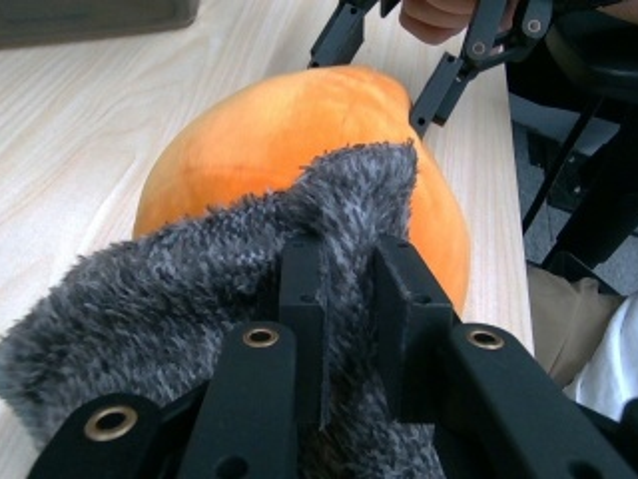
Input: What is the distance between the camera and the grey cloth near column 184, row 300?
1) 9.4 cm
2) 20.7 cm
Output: 1
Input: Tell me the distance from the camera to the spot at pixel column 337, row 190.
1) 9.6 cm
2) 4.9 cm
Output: 1
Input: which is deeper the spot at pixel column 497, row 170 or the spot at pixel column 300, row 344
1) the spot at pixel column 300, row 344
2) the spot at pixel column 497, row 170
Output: 2
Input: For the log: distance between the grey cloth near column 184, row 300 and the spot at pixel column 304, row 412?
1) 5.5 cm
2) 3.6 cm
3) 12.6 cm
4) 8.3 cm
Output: 2
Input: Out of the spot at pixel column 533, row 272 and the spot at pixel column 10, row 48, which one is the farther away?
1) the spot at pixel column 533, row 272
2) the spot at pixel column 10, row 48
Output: 1
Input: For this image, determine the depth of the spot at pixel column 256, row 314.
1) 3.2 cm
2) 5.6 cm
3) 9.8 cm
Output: 3
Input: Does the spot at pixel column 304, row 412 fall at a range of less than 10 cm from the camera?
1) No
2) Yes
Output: 2
